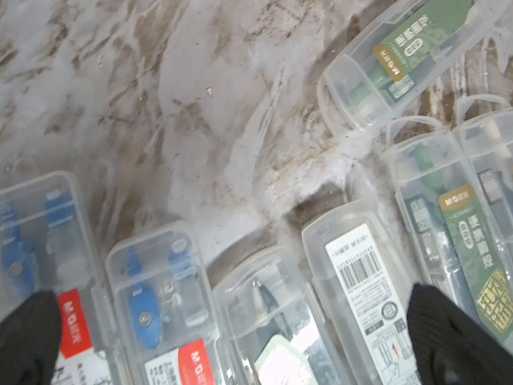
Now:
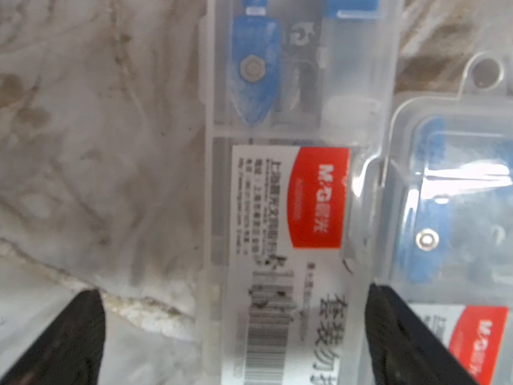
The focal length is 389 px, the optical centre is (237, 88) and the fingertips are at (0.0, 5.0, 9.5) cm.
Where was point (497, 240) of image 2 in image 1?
[178, 302]
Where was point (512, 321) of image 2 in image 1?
[209, 345]
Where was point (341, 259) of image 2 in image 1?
[96, 353]
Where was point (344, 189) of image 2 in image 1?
[82, 312]
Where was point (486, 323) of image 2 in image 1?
[195, 353]
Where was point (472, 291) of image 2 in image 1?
[179, 338]
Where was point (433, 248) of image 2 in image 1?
[149, 322]
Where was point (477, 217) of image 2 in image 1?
[160, 294]
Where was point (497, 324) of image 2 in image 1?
[201, 351]
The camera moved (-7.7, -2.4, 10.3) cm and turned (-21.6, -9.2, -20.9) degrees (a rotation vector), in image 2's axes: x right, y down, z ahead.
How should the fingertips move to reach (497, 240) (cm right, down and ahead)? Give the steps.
Same point in image 1: (178, 302)
Lens distortion: small
With the camera's turn undone = (178, 302) rotated by (21.6, 9.2, 20.9) degrees = (205, 118)
Shift in x = 205 - 497 = -292 px
Pixels from centre = 205 - 237 = -32 px
Depth = (focal length · move right - pixels from centre · move ahead) / shift = (389 · (-7.7) - (-32) · 10.3) / (-292) = (-2995.3 - (-329.6)) / (-292) = -2665.7 / (-292) = 9.1 cm
Right of the camera ≈ 6.1 cm
Down from the camera ≈ 3.3 cm
Offset = (right, down, depth) - fingertips = (6.1, 3.3, 9.1) - (0.0, 5.0, 9.5) = (6.1, -1.7, -0.4) cm
Between the fingers? no
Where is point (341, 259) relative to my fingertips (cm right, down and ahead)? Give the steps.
Same point in image 1: (96, 353)
Lens distortion: small
With the camera's turn undone = (96, 353) rotated by (21.6, 9.2, 20.9) degrees = (131, 128)
Shift in x = 131 - 341 = -210 px
Pixels from centre = 131 - 237 = -106 px
Depth = (focal length · move right - pixels from centre · move ahead) / shift = (389 · (-7.7) - (-106) · 10.3) / (-210) = (-2995.3 - (-1091.8)) / (-210) = -1903.5 / (-210) = 9.1 cm
Right of the camera ≈ 2.4 cm
Down from the camera ≈ 3.7 cm
Offset = (right, down, depth) - fingertips = (2.4, 3.7, 9.1) - (0.0, 5.0, 9.5) = (2.4, -1.3, -0.4) cm
Between the fingers? maybe
